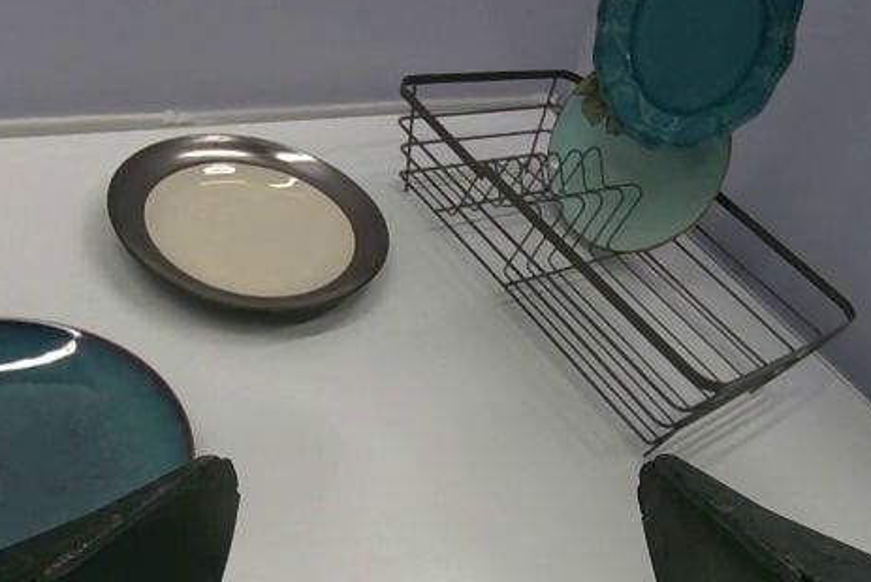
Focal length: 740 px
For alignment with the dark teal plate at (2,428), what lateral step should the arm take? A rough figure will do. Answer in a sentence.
I need to move sideways to line up with the dark teal plate at (2,428), and the move is 0.26 meters to the left.
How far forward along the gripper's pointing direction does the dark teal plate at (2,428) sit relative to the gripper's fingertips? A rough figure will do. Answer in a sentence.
Moving straight along its axis, the tool tip reaches the level of the dark teal plate at (2,428) after 0.17 meters.
